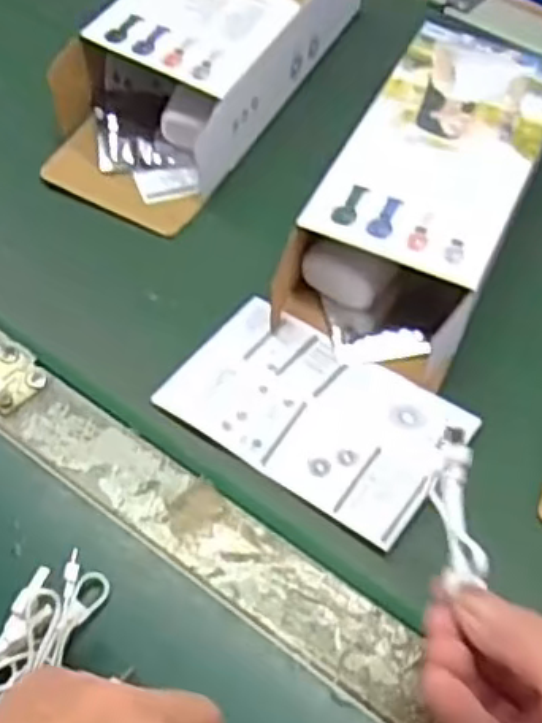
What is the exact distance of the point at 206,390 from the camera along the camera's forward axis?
17.58 inches

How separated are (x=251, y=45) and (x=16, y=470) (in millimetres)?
289

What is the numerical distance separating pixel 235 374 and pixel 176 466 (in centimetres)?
5.9

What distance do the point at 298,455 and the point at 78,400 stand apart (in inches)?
4.53

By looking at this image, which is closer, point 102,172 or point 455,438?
point 455,438

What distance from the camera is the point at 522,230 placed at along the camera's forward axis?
541 millimetres

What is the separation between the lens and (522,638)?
298 mm

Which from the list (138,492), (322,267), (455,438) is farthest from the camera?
(322,267)

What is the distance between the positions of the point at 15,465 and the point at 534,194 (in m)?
0.349

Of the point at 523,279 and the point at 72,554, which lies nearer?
the point at 72,554

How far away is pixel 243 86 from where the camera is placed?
1.737ft

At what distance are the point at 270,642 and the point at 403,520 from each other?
3.35 inches

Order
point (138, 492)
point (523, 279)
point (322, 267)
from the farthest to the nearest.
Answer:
point (523, 279) > point (322, 267) > point (138, 492)

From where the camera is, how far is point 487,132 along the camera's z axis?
501mm

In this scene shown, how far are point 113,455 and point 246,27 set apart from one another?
0.277 metres

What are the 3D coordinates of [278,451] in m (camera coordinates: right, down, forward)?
(0.003, 0.044, 0.429)

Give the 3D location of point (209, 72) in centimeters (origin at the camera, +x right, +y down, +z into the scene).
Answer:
(-3.5, -16.4, 52.1)

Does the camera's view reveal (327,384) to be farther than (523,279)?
No

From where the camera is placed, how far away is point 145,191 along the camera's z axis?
1.750 feet

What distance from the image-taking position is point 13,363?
45.3cm

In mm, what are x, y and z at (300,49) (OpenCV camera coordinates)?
(18, -194, 572)

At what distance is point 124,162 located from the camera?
0.544m

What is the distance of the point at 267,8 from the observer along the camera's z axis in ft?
1.816
